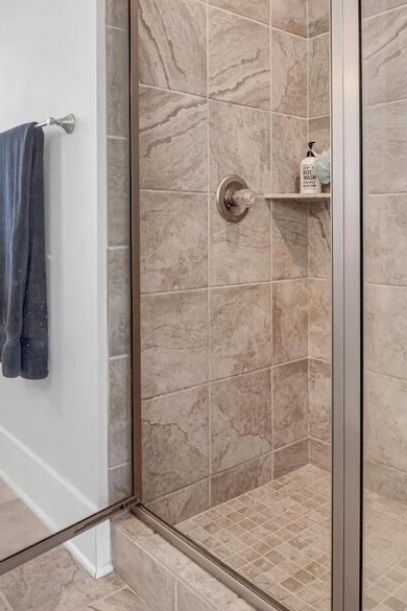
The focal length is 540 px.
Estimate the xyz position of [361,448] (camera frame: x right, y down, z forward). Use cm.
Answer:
(30, 27, 111)

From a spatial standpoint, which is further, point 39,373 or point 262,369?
point 262,369

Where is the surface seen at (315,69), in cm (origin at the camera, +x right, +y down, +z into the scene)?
(35, -74, 163)

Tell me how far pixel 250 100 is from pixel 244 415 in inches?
41.6

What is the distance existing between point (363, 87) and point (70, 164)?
86cm

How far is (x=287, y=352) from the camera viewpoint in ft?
6.39

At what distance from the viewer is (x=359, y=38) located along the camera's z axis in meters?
0.99

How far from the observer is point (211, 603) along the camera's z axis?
139 cm

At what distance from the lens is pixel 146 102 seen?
1595 mm

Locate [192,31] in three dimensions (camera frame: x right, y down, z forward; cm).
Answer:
(-3, -86, 162)

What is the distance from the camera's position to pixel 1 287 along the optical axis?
1.39 m

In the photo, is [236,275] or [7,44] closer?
[7,44]

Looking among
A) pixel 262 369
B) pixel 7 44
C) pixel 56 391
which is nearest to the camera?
pixel 7 44

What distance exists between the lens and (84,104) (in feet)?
4.91

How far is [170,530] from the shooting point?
163 centimetres

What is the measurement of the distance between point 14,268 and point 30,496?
62 cm

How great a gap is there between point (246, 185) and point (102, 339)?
70 centimetres

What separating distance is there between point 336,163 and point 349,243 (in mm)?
159

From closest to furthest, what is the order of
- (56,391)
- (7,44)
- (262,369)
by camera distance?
(7,44)
(56,391)
(262,369)

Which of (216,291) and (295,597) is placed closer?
(295,597)

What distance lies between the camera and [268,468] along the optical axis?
1961 millimetres

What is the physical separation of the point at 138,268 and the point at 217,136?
0.51 meters

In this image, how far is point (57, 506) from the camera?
5.26 feet
